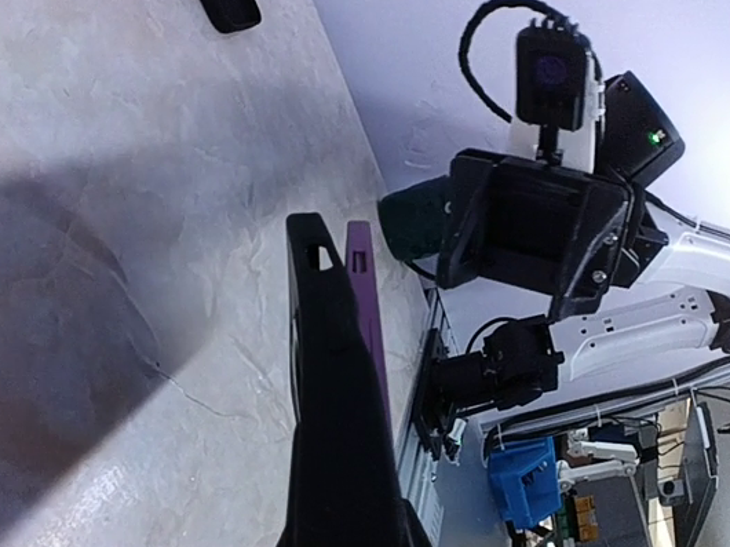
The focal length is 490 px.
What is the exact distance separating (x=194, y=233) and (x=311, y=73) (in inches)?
12.26

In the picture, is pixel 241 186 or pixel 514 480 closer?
pixel 241 186

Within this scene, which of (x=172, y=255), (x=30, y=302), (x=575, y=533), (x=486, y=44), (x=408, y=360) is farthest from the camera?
(x=575, y=533)

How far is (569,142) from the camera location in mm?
239

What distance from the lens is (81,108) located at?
0.171 meters

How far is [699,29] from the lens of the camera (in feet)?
1.716

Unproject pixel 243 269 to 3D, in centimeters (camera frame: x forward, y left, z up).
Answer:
(26.2, 6.7, 0.2)

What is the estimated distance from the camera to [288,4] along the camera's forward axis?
0.468m

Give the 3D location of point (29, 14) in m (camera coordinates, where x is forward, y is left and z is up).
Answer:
(0.146, 0.136, 0.107)

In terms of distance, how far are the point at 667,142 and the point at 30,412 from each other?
1.177 ft

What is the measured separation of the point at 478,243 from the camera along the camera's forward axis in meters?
0.254

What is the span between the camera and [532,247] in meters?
0.247

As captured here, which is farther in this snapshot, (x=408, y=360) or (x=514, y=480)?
(x=514, y=480)

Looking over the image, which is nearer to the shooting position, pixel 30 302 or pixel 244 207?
pixel 30 302

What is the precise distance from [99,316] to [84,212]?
0.040 meters

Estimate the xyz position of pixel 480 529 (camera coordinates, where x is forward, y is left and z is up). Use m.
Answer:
(0.618, -0.167, -0.364)

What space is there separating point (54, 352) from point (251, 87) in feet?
0.827

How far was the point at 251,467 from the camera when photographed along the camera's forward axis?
8.54 inches

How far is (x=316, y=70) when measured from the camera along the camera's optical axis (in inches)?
19.36

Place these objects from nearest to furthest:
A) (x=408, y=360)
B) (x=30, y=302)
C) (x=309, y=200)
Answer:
(x=30, y=302) < (x=309, y=200) < (x=408, y=360)

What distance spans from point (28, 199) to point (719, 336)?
0.619 meters

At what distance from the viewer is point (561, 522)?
347.4cm

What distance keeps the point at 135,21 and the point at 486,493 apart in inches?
30.54
